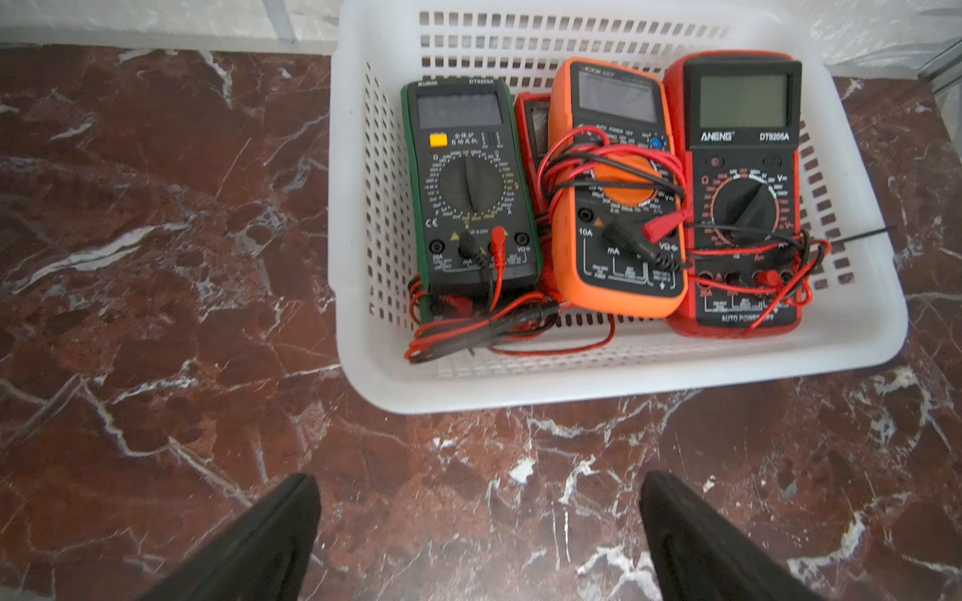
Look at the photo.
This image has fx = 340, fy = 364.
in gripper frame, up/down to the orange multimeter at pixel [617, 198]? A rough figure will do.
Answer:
Around 46 millimeters up, I think.
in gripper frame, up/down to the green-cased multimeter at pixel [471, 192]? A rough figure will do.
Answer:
Around 46 millimeters up, I think.
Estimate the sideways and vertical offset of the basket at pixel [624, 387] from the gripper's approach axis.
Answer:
It's 79 millimeters right and 35 millimeters down.
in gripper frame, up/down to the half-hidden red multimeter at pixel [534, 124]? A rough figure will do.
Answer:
Around 82 millimeters up, I think.
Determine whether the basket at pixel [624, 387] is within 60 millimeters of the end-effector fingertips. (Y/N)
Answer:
N
